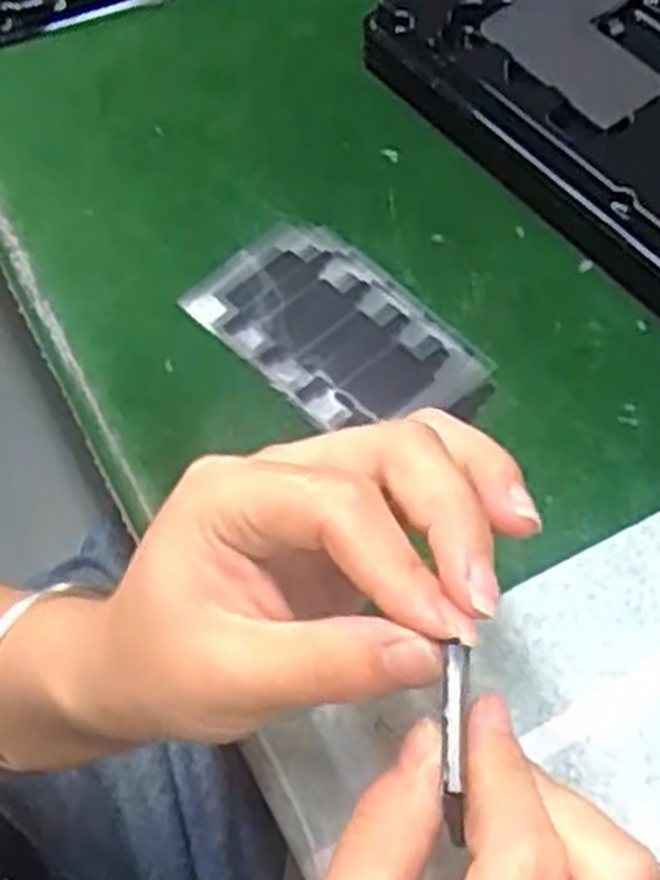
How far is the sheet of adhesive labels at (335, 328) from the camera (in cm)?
38.2
